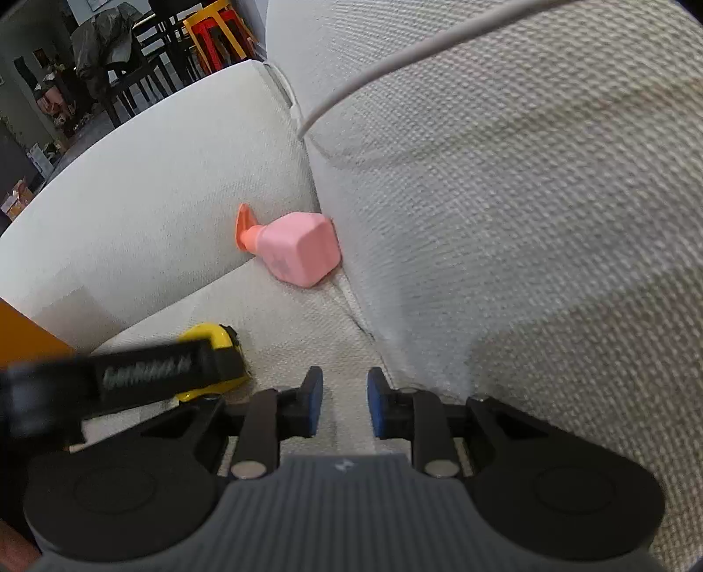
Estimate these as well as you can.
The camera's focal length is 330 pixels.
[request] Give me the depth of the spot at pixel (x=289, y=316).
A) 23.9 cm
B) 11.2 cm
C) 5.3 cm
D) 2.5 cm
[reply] A) 23.9 cm
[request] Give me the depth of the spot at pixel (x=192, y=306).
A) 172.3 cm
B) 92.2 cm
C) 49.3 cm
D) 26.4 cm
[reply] D) 26.4 cm
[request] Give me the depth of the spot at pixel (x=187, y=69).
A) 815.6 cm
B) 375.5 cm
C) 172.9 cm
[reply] C) 172.9 cm
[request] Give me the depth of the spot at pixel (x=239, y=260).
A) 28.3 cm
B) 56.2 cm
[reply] A) 28.3 cm
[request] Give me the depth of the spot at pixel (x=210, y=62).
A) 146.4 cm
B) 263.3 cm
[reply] A) 146.4 cm
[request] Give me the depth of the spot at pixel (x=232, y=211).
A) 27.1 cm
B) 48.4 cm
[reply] A) 27.1 cm
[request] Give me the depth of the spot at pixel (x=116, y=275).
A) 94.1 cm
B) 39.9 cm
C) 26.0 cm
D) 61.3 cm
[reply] C) 26.0 cm
